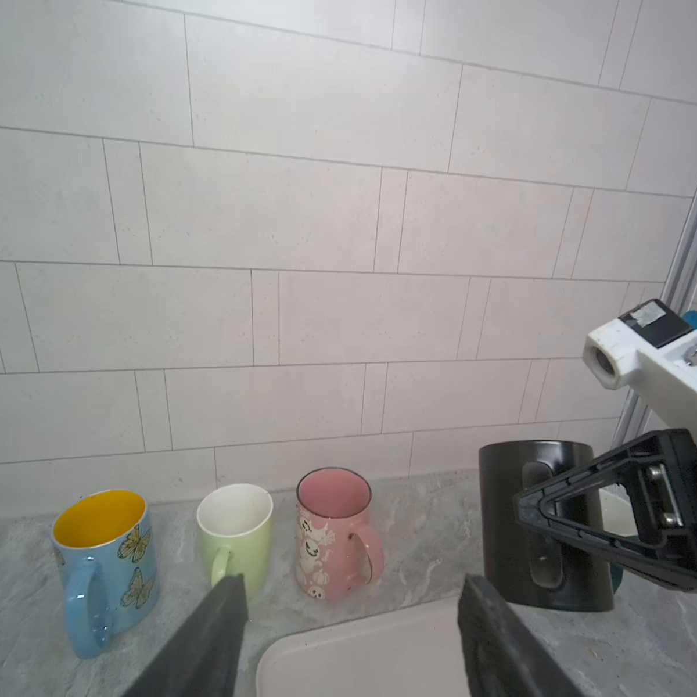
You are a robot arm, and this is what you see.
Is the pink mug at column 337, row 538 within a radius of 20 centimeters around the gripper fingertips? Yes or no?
no

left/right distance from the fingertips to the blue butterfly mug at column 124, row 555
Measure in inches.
Estimate: 8.6 inches left.

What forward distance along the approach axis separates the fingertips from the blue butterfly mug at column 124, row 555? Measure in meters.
Around 0.205 meters forward.

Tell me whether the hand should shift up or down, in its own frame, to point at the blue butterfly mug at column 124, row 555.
Move down.

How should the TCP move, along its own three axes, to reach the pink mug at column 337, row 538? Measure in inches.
Go 0.5 inches left, 10.0 inches down and 9.4 inches forward.

